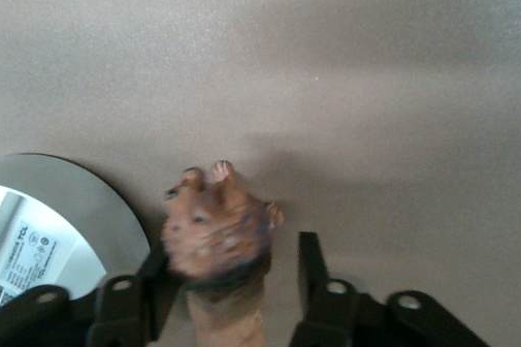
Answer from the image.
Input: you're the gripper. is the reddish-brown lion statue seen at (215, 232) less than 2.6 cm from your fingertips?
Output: No
